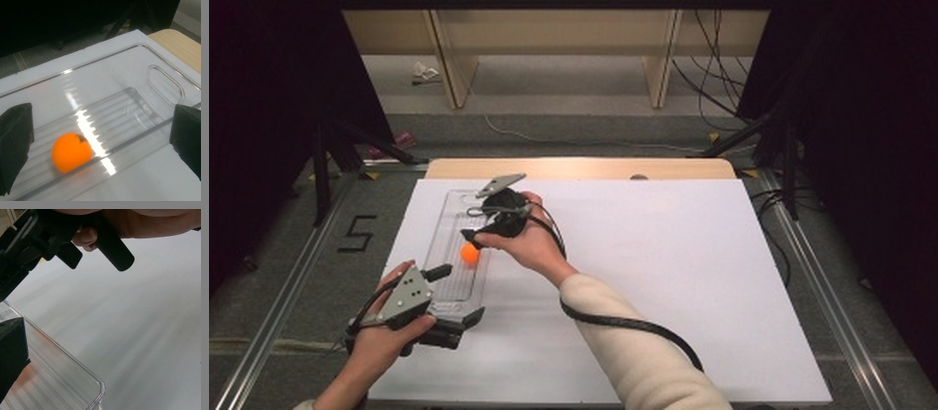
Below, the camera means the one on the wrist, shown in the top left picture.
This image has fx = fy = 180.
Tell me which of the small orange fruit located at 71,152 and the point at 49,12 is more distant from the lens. the point at 49,12
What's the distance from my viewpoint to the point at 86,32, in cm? approx. 158.5 cm
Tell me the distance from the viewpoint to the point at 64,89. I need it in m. approx. 0.262 m
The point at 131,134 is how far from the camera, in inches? approx. 8.8 in
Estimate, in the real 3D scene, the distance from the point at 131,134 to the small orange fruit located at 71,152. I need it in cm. approx. 8.4 cm
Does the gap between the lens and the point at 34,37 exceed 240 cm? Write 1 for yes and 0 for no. 0
